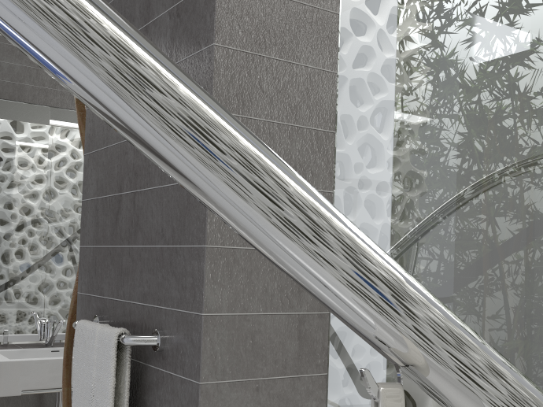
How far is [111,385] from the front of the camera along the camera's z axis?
151 cm

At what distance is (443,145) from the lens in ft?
5.70

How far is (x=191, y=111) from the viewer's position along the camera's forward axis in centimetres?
45

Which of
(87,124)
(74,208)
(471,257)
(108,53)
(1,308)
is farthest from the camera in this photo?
(74,208)

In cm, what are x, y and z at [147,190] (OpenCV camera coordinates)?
(-29, -3, 164)

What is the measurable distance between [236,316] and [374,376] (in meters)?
0.40

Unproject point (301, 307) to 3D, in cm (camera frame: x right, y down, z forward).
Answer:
(6, 22, 148)

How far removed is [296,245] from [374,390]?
12cm

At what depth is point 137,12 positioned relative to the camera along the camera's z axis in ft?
5.83

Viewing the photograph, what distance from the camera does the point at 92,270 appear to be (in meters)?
1.93

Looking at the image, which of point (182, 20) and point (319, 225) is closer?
point (319, 225)

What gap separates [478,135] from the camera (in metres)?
1.81

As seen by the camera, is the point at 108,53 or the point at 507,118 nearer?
the point at 108,53

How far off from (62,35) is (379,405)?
0.32 metres

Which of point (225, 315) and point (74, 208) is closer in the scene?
point (225, 315)

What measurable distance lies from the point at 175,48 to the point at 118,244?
52 centimetres

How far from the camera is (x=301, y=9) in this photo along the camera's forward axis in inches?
59.9

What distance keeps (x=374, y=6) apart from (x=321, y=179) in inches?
17.3

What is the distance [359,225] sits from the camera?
5.19 feet

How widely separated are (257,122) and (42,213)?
243 centimetres

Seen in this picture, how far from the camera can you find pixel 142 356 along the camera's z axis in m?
1.60

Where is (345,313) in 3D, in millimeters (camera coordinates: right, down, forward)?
(52, 78, 487)

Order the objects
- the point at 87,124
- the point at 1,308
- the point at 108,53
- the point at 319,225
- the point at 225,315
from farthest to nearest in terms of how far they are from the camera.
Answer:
the point at 1,308, the point at 87,124, the point at 225,315, the point at 319,225, the point at 108,53
